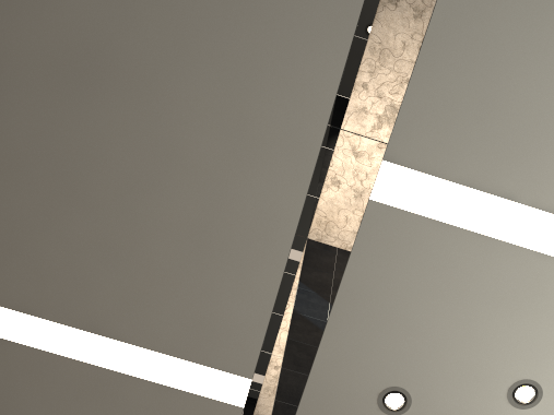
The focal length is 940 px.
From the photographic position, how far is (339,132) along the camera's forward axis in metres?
4.76

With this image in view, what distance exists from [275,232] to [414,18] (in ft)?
3.81

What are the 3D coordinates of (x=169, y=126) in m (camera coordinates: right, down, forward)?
(-0.51, -0.36, 4.84)

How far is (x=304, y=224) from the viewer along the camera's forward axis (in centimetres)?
494

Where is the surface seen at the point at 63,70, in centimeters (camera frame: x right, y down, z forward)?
(-99, -60, 481)

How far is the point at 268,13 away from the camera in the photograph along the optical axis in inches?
182

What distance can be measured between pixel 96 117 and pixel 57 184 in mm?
409

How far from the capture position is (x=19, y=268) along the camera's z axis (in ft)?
17.1

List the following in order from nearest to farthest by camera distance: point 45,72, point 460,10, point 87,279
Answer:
1. point 460,10
2. point 45,72
3. point 87,279

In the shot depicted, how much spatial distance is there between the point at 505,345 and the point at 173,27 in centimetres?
226

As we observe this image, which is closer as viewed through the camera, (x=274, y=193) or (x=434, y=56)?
(x=434, y=56)

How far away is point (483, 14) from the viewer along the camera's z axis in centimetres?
452

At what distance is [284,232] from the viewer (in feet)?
16.3

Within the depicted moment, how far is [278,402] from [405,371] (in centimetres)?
75

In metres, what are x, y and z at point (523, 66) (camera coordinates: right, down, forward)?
(1.09, -0.59, 4.57)

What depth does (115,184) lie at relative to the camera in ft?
16.3

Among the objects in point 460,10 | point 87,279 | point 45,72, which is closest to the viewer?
point 460,10

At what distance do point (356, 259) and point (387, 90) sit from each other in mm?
823

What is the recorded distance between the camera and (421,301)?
5.02m

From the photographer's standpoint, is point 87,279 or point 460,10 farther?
point 87,279

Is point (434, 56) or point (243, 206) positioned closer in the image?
point (434, 56)

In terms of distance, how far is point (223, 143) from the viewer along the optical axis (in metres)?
4.84

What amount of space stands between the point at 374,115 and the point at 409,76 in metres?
0.22
